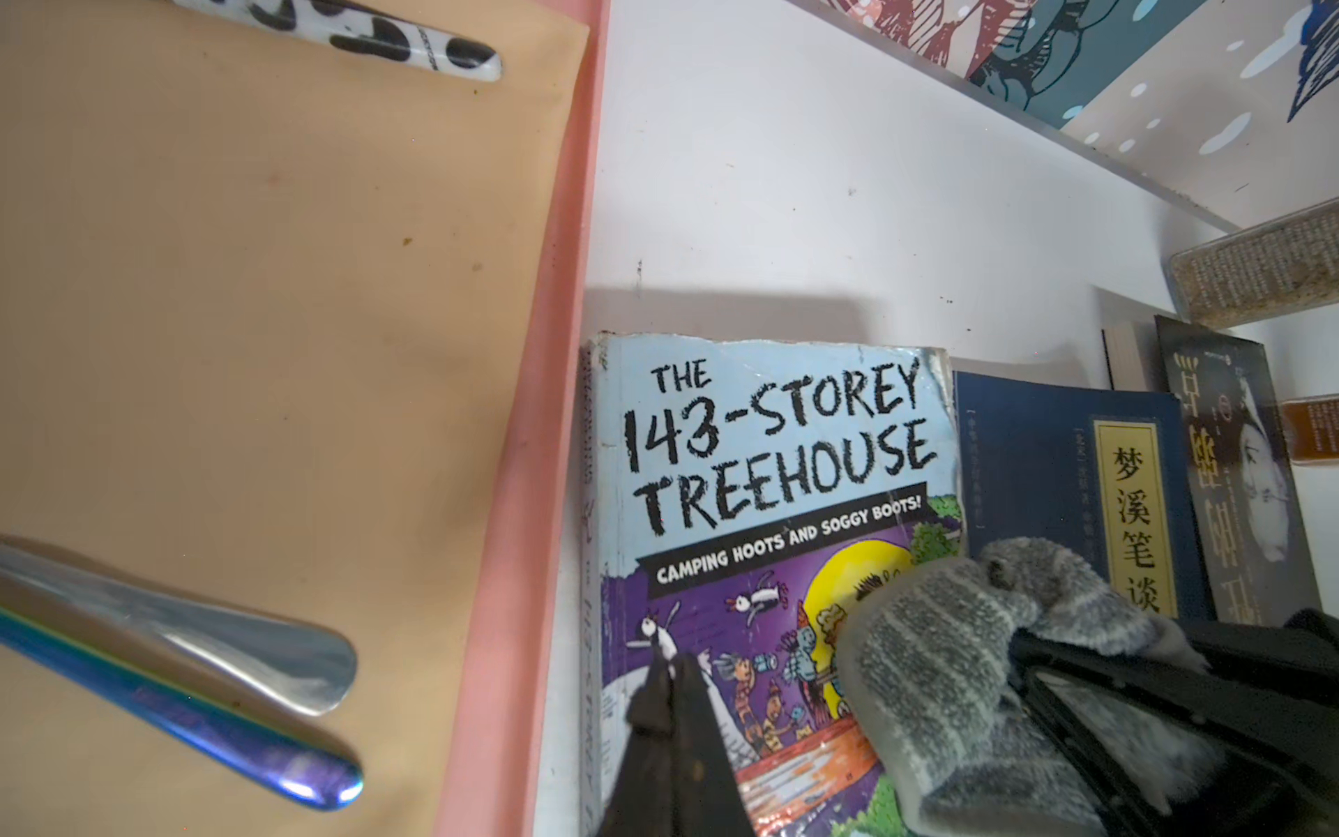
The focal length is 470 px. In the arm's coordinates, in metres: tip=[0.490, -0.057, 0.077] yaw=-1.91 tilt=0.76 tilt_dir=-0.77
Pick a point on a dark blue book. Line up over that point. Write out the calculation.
Dark blue book: pixel (1071, 457)
Spot straight below the gripper: (614, 632)
Gap right in the picture ≈ 0.237 m
Gap up in the picture ≈ 0.057 m
Picture right, in the arm's axes = (cos(yaw), sin(yaw)) = (cos(-1.91), sin(-1.91)) = (-0.333, -0.943)
Picture up, in the arm's axes = (-sin(yaw), cos(yaw)) = (0.943, -0.333)
Move = gap right × picture right + gap up × picture up = 0.237 × (-0.333, -0.943) + 0.057 × (0.943, -0.333) = (-0.025, -0.242) m
Goal = tip + move = (0.490, -0.057) + (-0.025, -0.242) = (0.465, -0.299) m
Distance to move = √((-0.025)² + (-0.242)²) = 0.243 m
Already lined up (within 0.02 m)? 0.243 ≥ 0.02, so no
